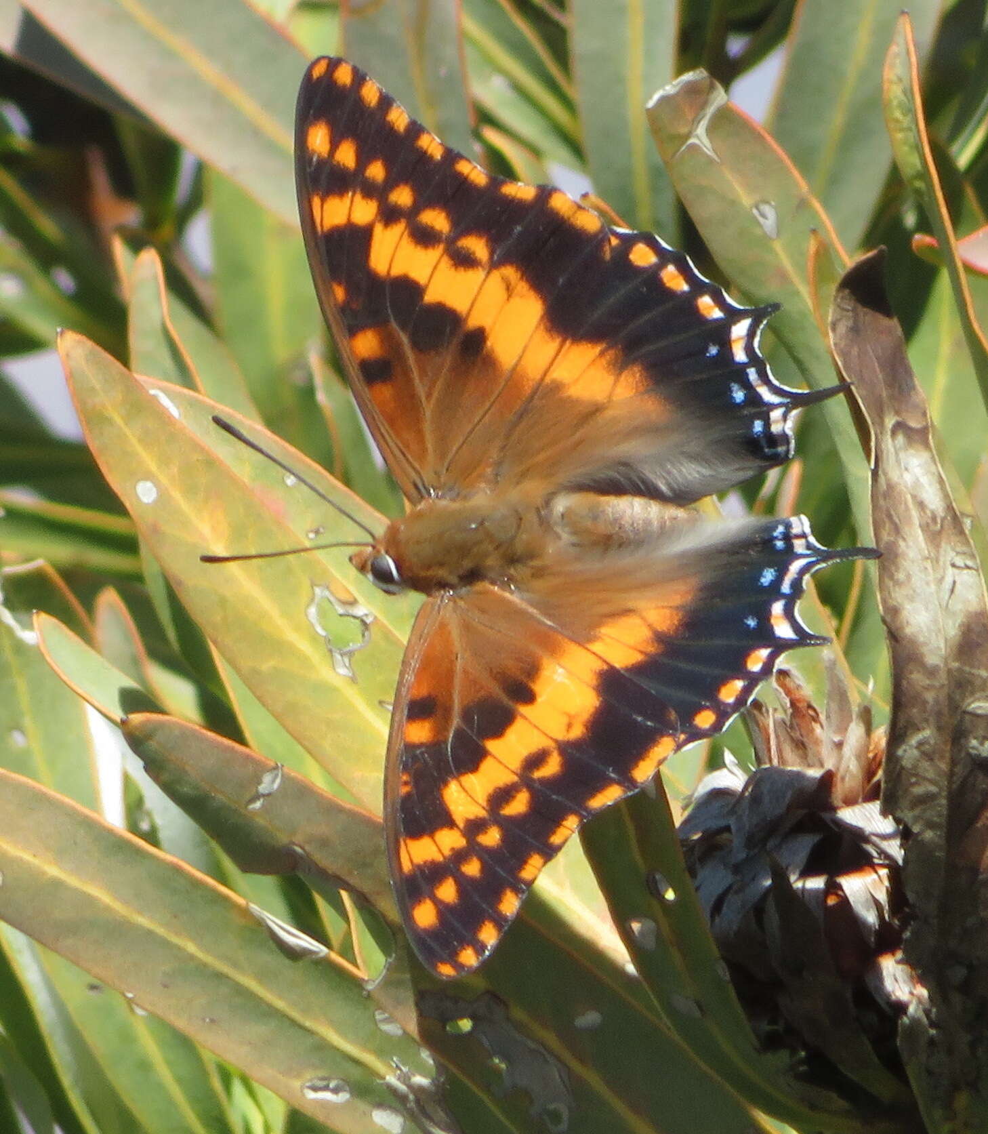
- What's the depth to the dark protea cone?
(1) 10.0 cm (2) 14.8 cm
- (2)
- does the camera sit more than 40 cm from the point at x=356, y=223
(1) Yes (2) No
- (2)
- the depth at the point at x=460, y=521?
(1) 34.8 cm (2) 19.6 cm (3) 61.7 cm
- (2)
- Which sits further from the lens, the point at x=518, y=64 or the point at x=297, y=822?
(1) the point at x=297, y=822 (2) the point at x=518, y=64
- (2)
